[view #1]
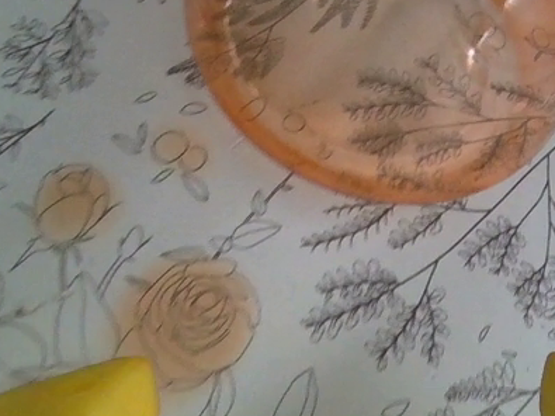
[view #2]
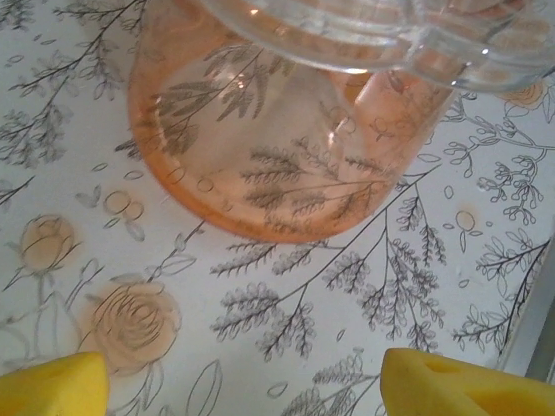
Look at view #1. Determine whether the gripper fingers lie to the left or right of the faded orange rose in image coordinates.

right

